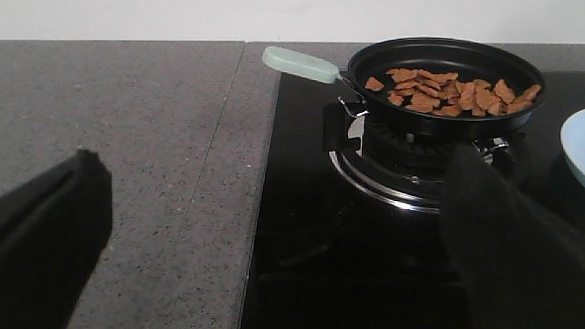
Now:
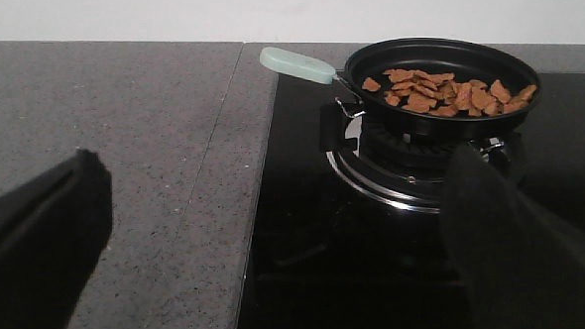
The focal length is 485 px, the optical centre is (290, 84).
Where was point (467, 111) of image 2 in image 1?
[471, 111]
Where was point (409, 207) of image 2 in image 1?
[412, 207]
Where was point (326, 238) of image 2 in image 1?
[329, 238]
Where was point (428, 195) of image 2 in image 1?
[431, 195]
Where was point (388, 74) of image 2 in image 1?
[391, 74]
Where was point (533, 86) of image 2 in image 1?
[538, 86]
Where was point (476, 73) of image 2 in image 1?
[480, 73]
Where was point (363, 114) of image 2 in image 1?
[366, 114]
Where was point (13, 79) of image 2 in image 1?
[15, 78]
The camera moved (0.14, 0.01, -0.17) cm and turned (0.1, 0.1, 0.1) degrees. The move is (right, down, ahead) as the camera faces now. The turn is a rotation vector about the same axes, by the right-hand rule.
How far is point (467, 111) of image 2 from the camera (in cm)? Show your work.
Same point in image 1: (471, 111)
Lens distortion: small
With the camera's turn undone = (471, 111) rotated by (-0.1, -0.1, -0.1) degrees = (470, 112)
Parallax in x = 470 − 467 = 3 px, too small to triangulate
Estimated depth ≈ 41.1 cm
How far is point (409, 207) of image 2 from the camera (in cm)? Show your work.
Same point in image 1: (412, 207)
Lens distortion: small
With the camera's turn undone = (412, 207) rotated by (-0.1, -0.1, -0.1) degrees = (411, 208)
Parallax in x = 411 − 409 = 2 px, too small to triangulate
Estimated depth ≈ 40.1 cm
